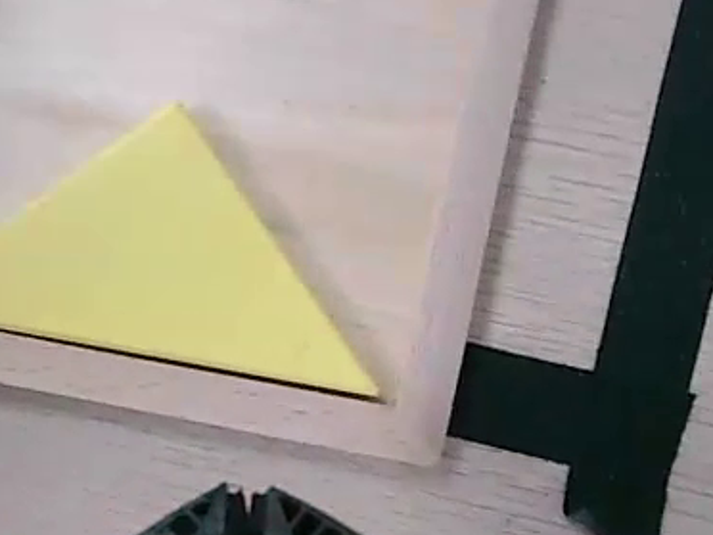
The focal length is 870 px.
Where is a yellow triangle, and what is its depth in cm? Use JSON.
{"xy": [146, 257], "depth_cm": 16.6}
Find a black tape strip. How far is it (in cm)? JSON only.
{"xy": [612, 420], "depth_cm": 17.1}
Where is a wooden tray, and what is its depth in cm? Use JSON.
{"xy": [347, 75], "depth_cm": 17.1}
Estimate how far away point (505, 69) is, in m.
0.164
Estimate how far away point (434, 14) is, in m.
0.169
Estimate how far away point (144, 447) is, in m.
0.177
